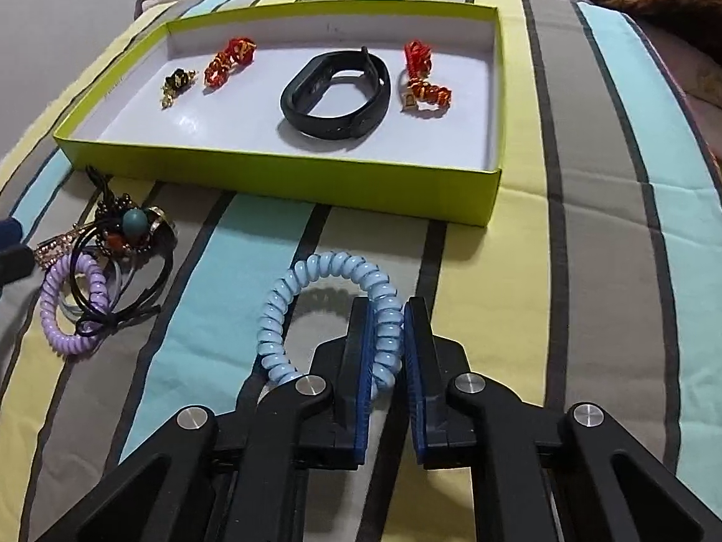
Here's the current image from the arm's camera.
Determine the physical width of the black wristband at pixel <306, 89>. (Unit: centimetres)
Roughly 5.8 cm.
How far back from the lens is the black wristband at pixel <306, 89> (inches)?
About 7.8 in.
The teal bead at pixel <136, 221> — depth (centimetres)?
Its depth is about 14.9 cm.
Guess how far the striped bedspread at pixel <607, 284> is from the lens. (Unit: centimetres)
The camera is 13.4 cm from the striped bedspread at pixel <607, 284>.
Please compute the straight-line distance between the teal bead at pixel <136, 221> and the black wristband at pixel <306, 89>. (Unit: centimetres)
Roughly 11.2 cm in a straight line.
